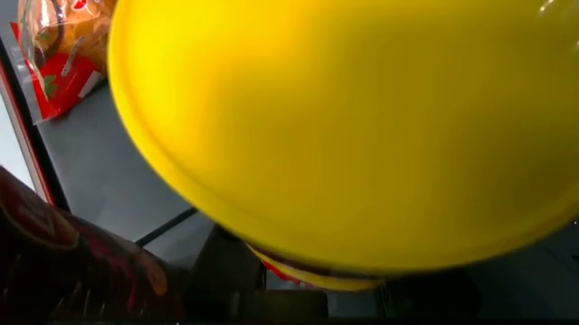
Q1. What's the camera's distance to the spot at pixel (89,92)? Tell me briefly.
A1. The spot at pixel (89,92) sits about 0.31 meters away.

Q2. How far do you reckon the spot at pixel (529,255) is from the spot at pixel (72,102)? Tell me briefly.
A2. I get 0.42 meters.

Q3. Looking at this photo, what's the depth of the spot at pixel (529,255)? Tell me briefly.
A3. 0.22 meters or so.

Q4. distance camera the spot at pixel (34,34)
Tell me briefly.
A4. About 0.26 meters from the camera.

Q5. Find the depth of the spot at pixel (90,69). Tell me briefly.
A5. 0.29 meters from the camera.

